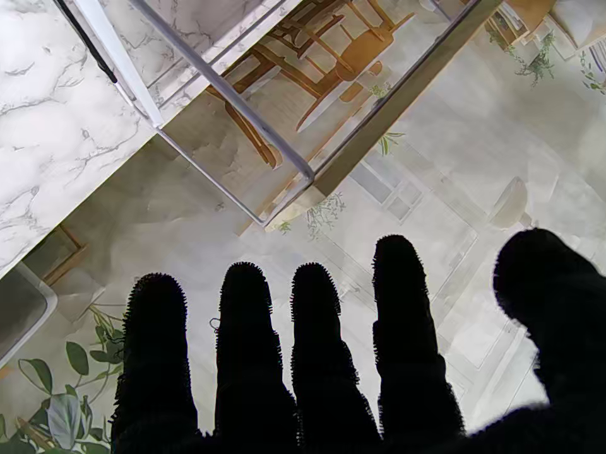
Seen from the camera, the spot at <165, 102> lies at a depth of 15.9 inches.
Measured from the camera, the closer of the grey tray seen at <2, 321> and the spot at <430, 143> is the grey tray seen at <2, 321>.
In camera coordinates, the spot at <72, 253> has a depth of 24.1 inches.
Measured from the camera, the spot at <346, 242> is 25.9 inches away.
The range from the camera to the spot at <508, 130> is 30.2 inches.
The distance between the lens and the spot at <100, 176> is 16.7 inches.
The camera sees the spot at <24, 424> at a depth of 22.5 inches.
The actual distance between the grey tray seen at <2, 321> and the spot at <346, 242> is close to 22.8 inches.
